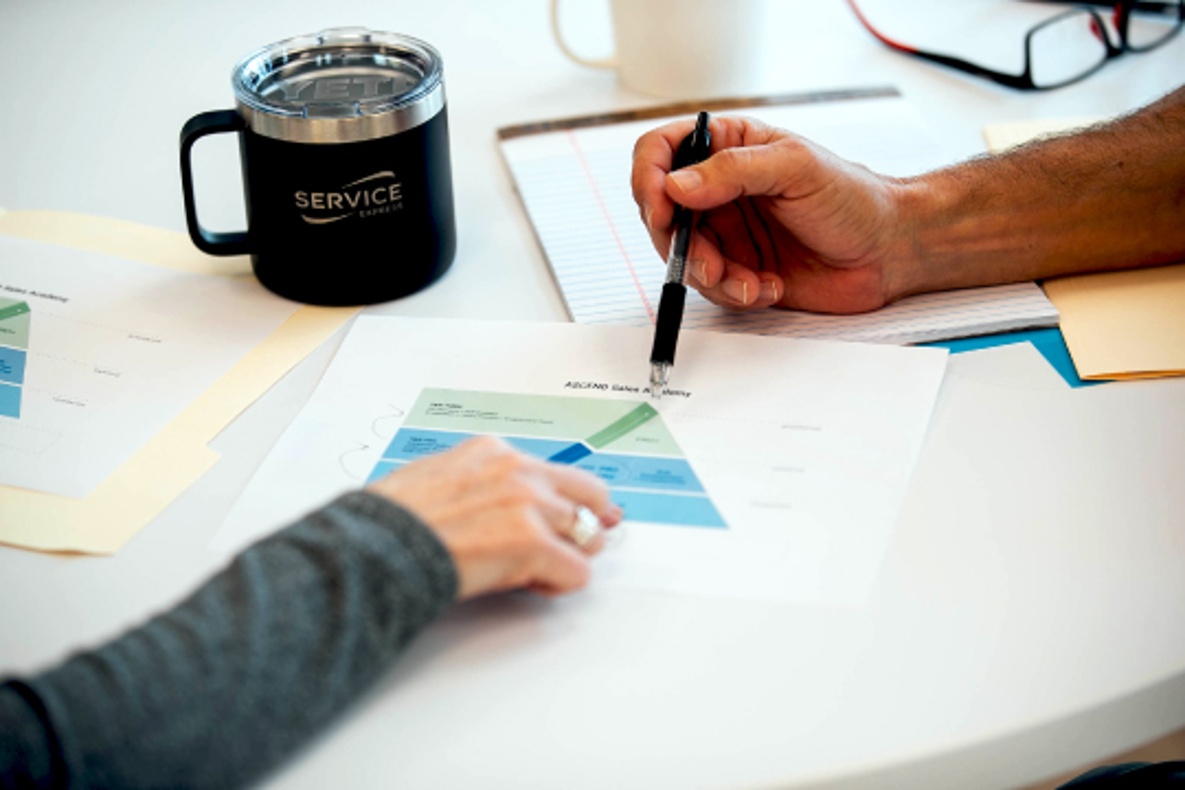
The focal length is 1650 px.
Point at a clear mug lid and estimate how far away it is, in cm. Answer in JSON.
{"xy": [336, 75], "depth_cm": 74.2}
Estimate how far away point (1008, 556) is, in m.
0.616
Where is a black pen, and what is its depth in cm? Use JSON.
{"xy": [676, 264], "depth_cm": 71.3}
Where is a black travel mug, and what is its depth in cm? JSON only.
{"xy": [336, 167], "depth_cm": 70.9}
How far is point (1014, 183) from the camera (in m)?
0.784
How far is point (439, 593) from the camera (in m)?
0.574
